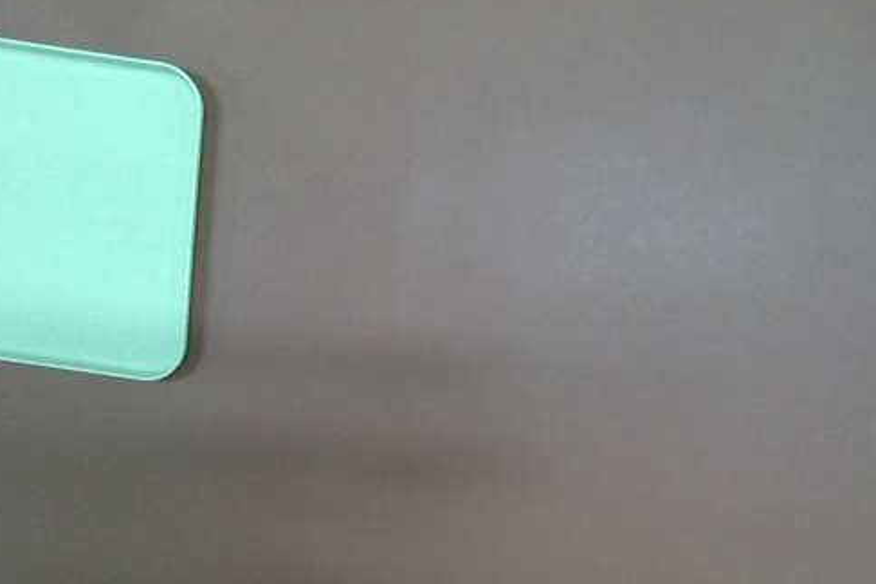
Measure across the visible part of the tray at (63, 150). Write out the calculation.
True span ≈ 26.7 cm
Edge pixels: (46, 365), (68, 49)
Span in the image = sqrt((68 - 46)^2 + (365 - 49)^2) = 317 px
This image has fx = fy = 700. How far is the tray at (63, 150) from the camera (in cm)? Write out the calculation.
Distance = focal length * true span / span in the image = 700 * 26.7 / 317 = 59.0 cm
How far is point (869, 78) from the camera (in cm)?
56.2
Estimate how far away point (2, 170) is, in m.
0.585
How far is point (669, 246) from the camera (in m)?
0.586
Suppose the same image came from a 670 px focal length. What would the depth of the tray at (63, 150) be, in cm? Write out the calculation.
Distance = focal length * true span / span in the image = 670 * 26.7 / 317 = 56.4 cm
